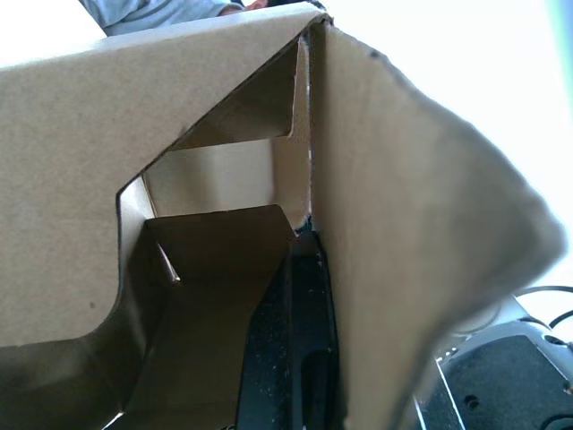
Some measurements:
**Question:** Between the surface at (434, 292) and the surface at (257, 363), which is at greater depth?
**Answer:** The surface at (257, 363)

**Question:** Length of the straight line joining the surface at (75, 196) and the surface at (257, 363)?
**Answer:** 39 mm

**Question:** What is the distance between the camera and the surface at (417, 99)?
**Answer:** 44 mm

